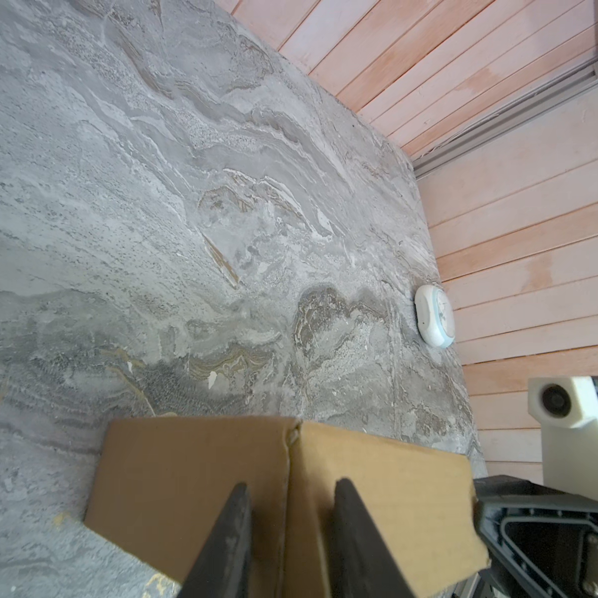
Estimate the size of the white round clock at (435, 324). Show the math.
True size ~ 10.1 cm
Opposite edges: (430, 285), (439, 347)
Size in the image = sqrt((439 - 430)**2 + (347 - 285)**2) = 63 px
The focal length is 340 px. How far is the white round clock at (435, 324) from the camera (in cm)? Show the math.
Distance from the camera = focal length * true size / size in the image = 340 * 10.1 / 63 = 54.5 cm
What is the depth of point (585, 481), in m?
0.22
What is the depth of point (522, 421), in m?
0.71
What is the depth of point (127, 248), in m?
0.23
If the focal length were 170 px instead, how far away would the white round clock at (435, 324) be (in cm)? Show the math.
Distance from the camera = focal length * true size / size in the image = 170 * 10.1 / 63 = 27.3 cm
